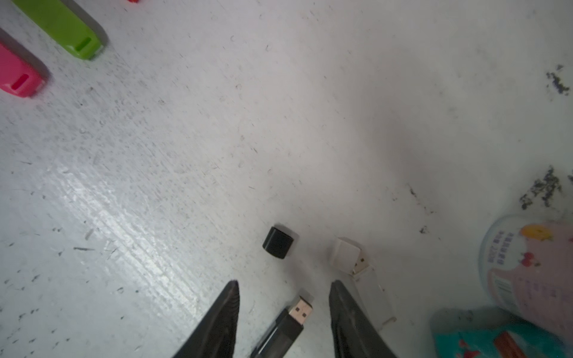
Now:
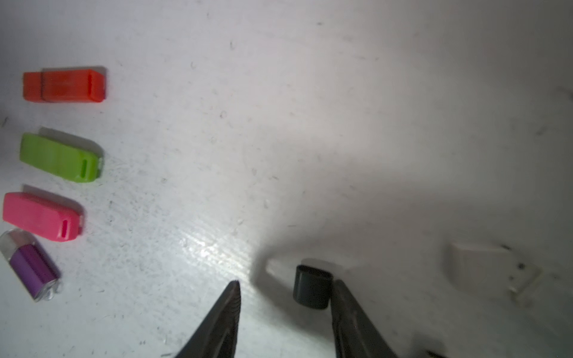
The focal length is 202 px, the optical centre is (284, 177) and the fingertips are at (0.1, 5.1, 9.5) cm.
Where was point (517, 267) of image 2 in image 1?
[360, 260]
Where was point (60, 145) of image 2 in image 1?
[65, 7]
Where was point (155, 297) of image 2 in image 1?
[97, 193]
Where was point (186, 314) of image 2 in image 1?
[126, 218]
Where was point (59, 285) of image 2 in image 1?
out of view
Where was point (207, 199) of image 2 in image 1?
[195, 137]
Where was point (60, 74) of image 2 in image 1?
out of view
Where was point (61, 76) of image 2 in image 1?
out of view
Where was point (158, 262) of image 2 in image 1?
[118, 164]
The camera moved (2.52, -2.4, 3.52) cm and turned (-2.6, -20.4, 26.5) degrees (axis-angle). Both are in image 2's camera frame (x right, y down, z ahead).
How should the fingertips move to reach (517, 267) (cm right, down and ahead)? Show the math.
Match in image 1: (360, 260)
Lens distortion: small
Corrected for the turn = (360, 260) rotated by (2.6, 20.4, -26.5) degrees = (494, 198)
Parallax in y = 198 - 267 = -69 px
Pixels from centre = 198 - 177 = 21 px
Depth = (focal length * move down - pixels from centre * move ahead) / parallax = (202 * (-2.4) - 21 * 3.52) / (-69) = (-484.8 - 73.92) / (-69) = -558.72 / (-69) = 8.1 cm
Right of the camera ~ 9.4 cm
Down from the camera ~ 3.4 cm
Offset = (right, down, depth) - fingertips = (9.4, 3.4, 8.1) - (0.1, 5.1, 9.5) = (9.3, -1.7, -1.4) cm
If I closed now, would that point be between the fingertips? no
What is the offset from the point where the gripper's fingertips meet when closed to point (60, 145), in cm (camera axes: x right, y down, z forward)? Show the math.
Match in image 1: (65, 7)
Lens distortion: small
Corrected for the turn = (65, 7) rotated by (2.6, 20.4, -26.5) degrees = (141, 115)
Parallax in x = 141 - 60 = 81 px
Pixels from centre = 141 - 284 = -143 px
Depth = (focal length * move right - pixels from centre * move ahead) / parallax = (202 * 2.52 - (-143) * 3.52) / 81 = (509.04 - (-503.36)) / 81 = 1012.4 / 81 = 12.5 cm
Right of the camera ~ -13.9 cm
Down from the camera ~ -1.8 cm
Offset = (right, down, depth) - fingertips = (-13.9, -1.8, 12.5) - (0.1, 5.1, 9.5) = (-14.0, -6.9, 3.0) cm
If I closed now, would that point be between the fingertips? no
